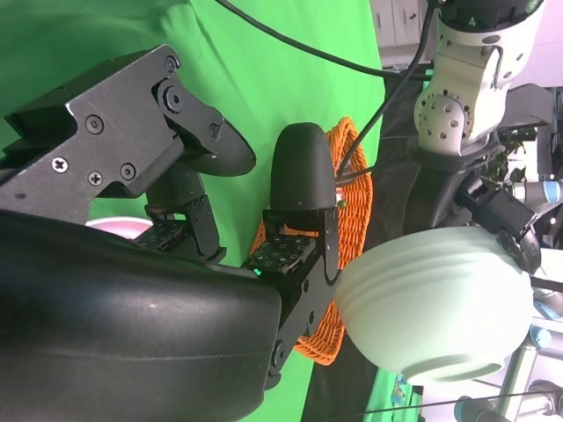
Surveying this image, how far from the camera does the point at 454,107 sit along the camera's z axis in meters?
0.25

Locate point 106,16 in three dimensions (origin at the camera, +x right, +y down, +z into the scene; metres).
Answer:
(-0.127, -0.138, 0.241)

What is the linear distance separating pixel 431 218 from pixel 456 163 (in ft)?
0.18

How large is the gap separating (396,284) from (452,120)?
0.14 meters

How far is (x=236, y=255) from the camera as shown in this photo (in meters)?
0.38

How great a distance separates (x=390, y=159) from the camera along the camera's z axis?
1127 mm

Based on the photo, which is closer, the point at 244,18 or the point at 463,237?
the point at 463,237

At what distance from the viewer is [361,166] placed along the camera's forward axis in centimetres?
51.5

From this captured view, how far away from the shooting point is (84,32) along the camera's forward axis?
228mm

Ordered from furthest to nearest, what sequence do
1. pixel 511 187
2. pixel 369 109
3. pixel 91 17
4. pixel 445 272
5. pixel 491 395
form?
pixel 491 395
pixel 511 187
pixel 369 109
pixel 445 272
pixel 91 17

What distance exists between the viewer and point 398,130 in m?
1.17

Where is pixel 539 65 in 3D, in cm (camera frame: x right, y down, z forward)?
(172.6, -98.3, 229.8)

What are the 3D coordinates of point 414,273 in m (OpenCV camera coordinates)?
(0.108, 0.053, 0.285)

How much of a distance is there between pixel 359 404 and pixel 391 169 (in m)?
0.69

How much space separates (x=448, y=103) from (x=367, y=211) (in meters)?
0.31

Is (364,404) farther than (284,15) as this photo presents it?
Yes

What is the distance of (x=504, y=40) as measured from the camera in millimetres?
224

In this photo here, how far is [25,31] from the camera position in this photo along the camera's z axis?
207 millimetres

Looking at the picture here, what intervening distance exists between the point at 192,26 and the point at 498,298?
0.35m

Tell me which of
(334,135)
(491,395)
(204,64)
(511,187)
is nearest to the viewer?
(204,64)

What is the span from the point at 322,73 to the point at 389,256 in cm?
36.9

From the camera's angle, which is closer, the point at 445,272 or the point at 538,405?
the point at 445,272

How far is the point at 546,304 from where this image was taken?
4.889ft
